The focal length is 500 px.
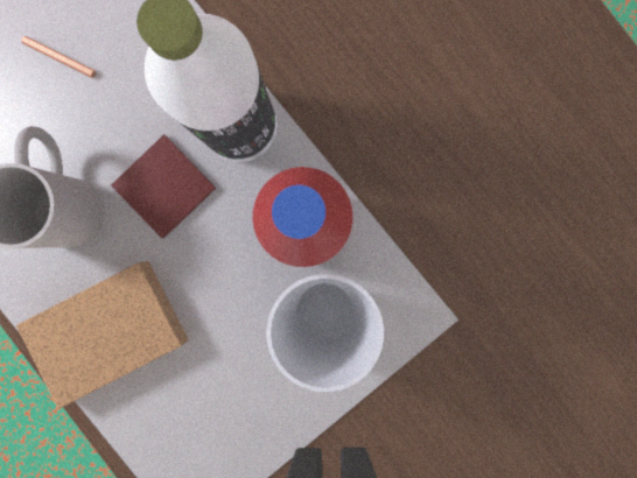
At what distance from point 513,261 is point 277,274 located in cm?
22.4

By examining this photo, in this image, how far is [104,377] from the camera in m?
0.446

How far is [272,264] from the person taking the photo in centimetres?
47.3

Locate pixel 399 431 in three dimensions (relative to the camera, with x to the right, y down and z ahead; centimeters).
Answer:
(7.6, 18.1, 47.4)

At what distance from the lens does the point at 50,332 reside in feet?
1.466

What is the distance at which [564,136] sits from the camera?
474 millimetres

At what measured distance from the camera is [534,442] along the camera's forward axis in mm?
473

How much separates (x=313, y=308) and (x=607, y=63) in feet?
1.189

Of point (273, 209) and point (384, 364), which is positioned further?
point (384, 364)

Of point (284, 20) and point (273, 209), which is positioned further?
point (284, 20)

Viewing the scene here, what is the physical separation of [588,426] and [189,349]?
1.251 ft

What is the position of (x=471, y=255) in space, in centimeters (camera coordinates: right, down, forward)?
(14.5, 1.6, 47.4)

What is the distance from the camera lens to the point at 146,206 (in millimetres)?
466

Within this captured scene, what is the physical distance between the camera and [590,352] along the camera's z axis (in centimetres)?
47.3

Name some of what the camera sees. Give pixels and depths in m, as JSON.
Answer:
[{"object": "tile", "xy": [163, 187], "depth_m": 0.466}, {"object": "box", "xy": [102, 334], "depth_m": 0.446}, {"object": "bottle", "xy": [302, 217], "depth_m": 0.280}, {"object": "cup", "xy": [324, 332], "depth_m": 0.468}, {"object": "mug", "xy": [25, 202], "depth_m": 0.452}]

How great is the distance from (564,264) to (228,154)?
32.7 centimetres

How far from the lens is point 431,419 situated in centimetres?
47.3
